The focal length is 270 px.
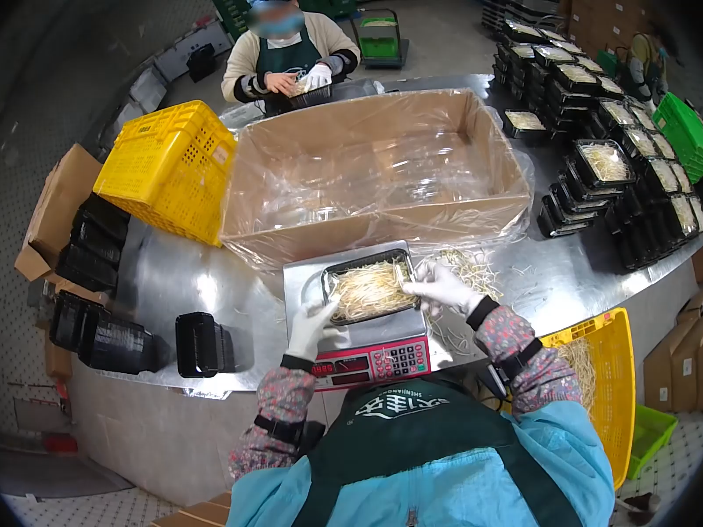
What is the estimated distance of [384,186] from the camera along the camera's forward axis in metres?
0.762

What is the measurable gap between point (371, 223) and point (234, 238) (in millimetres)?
320

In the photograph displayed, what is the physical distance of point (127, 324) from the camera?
0.637 metres

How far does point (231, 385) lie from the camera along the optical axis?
4.166ft

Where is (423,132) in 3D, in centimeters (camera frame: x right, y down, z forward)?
(24.9, -44.2, 82.0)

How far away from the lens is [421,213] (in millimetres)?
537

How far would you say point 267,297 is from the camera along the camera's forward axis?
2.380 ft

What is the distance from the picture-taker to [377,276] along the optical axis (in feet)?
1.695

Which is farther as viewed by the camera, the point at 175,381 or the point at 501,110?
the point at 501,110

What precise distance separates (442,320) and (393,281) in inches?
8.58

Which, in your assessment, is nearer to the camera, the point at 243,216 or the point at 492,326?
the point at 492,326

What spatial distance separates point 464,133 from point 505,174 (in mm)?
312

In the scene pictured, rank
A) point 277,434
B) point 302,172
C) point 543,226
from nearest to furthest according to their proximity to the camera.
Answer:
1. point 277,434
2. point 543,226
3. point 302,172

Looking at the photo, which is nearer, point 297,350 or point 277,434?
point 277,434

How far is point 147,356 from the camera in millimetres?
685

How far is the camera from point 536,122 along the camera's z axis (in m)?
0.720

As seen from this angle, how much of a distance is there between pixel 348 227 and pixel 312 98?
601mm

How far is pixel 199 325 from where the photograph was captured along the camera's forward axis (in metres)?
0.695

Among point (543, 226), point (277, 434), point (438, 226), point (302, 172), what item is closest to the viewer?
point (277, 434)

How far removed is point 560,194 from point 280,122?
85.2cm

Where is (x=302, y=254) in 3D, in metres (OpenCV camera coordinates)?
(-0.119, -0.022, 0.647)

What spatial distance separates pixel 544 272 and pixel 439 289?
41.8 centimetres

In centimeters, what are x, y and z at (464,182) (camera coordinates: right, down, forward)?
(34.6, -24.3, 74.4)
